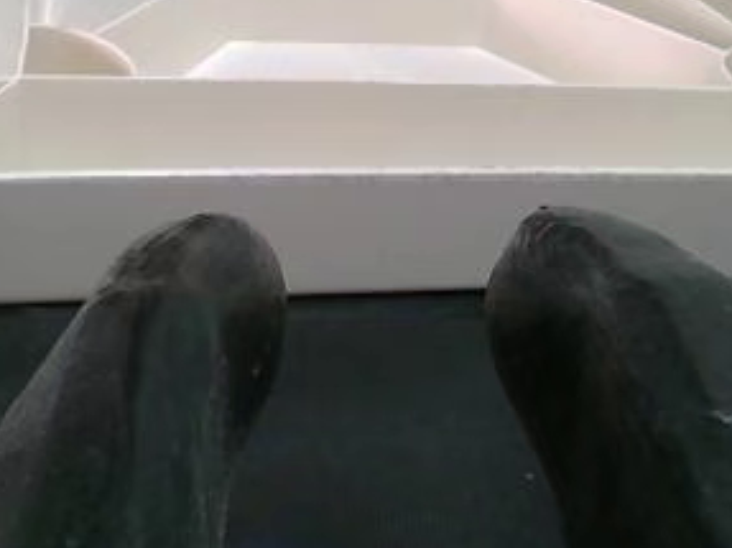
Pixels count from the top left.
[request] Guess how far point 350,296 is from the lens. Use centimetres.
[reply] The depth is 24.8 centimetres.
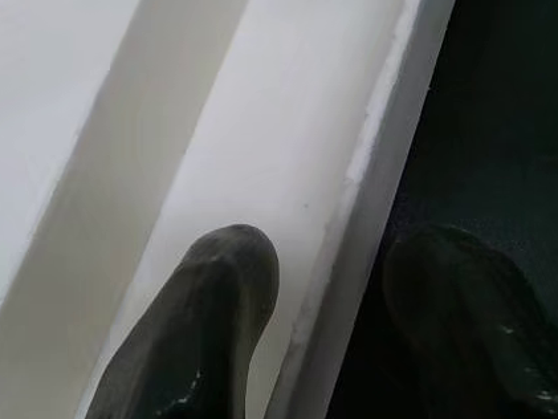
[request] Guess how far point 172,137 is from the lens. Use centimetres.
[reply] The depth is 15.7 centimetres.
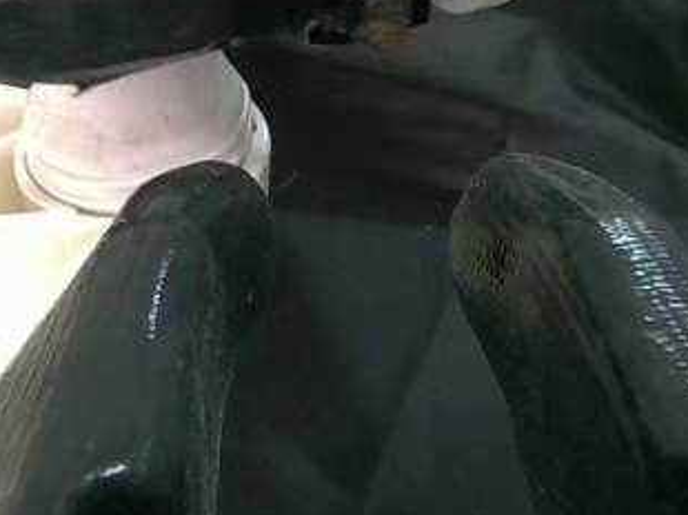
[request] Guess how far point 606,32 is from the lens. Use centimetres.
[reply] The depth is 27.2 centimetres.
